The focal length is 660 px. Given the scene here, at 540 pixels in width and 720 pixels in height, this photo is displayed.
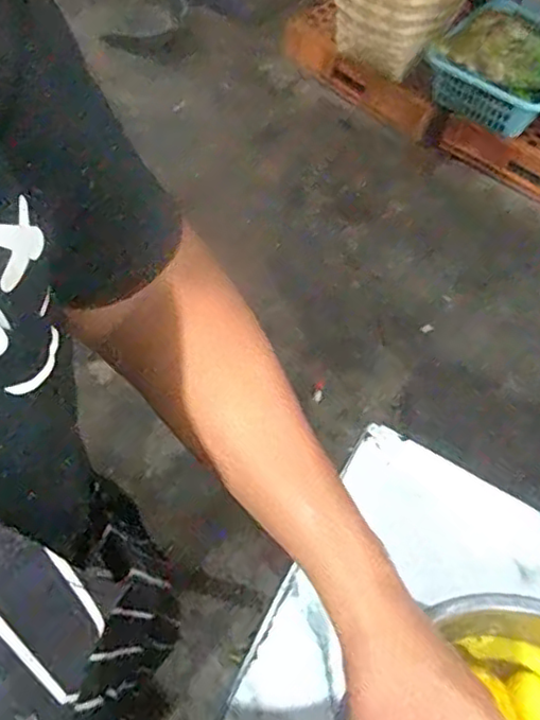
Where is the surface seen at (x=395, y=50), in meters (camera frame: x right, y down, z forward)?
(0.294, -0.730, 1.489)

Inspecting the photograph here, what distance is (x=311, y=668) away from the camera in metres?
0.480

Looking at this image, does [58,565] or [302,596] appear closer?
[58,565]

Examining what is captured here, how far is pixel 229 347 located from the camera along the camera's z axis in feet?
1.151

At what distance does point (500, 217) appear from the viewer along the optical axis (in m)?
1.641

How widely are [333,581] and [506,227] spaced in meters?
1.483

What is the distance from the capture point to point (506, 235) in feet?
5.437

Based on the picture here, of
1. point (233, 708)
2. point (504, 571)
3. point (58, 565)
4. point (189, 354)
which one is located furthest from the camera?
point (504, 571)

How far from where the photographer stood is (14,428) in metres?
0.212

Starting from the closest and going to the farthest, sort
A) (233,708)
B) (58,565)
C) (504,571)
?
(58,565), (233,708), (504,571)

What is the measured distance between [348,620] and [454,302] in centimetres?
129.0

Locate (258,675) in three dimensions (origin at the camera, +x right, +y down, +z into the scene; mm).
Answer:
(-9, 209, 474)

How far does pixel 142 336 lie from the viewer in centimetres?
34.5

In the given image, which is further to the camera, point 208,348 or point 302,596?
point 302,596

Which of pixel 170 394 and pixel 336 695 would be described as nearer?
pixel 170 394

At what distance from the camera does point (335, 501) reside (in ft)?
1.166

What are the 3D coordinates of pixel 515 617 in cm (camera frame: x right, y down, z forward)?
(16.6, 17.2, 48.1)

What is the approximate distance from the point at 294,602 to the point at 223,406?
0.709 feet

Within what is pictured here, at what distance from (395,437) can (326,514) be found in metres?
0.231

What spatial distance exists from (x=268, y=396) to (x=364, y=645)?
127 mm

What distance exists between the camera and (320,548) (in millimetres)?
349

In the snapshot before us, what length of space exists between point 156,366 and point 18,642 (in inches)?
6.19

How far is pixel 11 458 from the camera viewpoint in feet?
0.685
